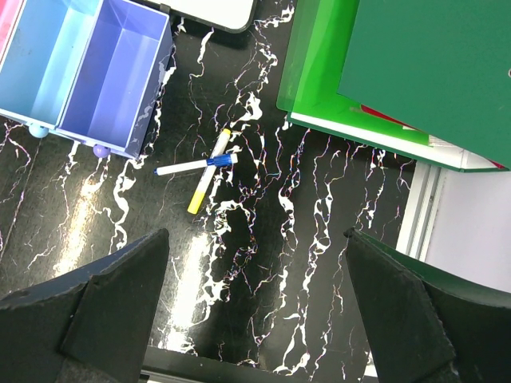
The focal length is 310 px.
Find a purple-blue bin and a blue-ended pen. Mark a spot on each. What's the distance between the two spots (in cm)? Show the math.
Purple-blue bin: at (112, 100), depth ≈ 41.1 cm
Blue-ended pen: at (226, 159), depth ≈ 40.8 cm
Gap in the image plane ≈ 17.1 cm
Depth gap = 41.1 - 40.8 = 0.3 cm
Distance = √(gap in the image plane² + depth gap²) = √(17.1² + 0.3²) = 17.1 cm
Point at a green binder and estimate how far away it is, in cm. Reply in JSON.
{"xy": [428, 63], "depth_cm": 35.3}
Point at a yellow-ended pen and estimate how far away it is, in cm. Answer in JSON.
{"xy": [222, 141], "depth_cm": 42.7}
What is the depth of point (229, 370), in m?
0.426
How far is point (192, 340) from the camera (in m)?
0.421
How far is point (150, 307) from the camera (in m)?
0.125
